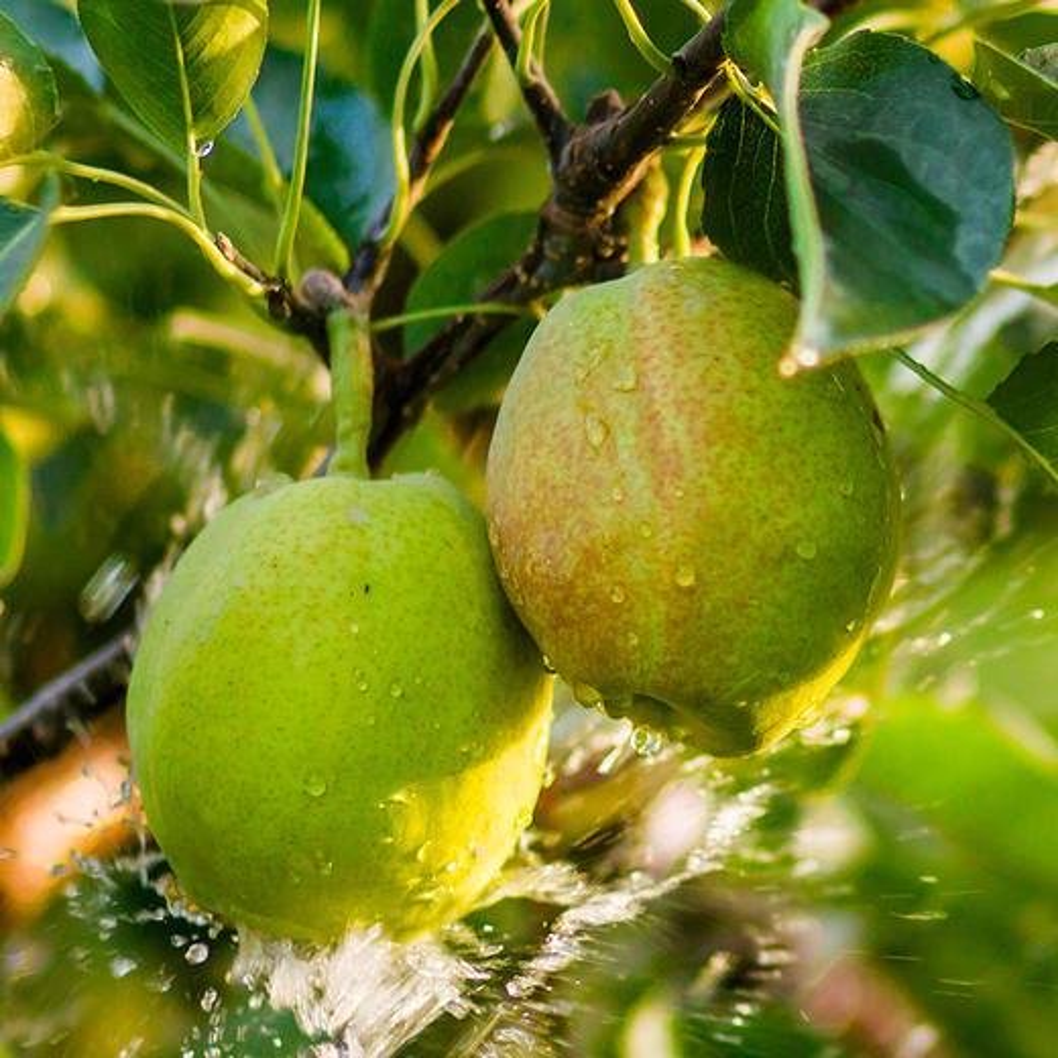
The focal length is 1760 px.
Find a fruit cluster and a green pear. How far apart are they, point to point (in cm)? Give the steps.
Fruit cluster: pixel (428, 650), depth ≈ 25.3 cm
Green pear: pixel (336, 707), depth ≈ 24.7 cm
Gap across the image ≈ 1.5 cm
Depth gap = 25.3 − 24.7 = 0.6 cm
Straight-line distance = √(gap across the image² + depth gap²) = √(1.5² + 0.6²) = 1.6 cm
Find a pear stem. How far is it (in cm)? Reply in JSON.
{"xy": [350, 391], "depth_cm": 30.0}
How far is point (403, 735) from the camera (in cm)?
24.9
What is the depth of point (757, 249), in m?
0.260
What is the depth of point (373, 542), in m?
0.262
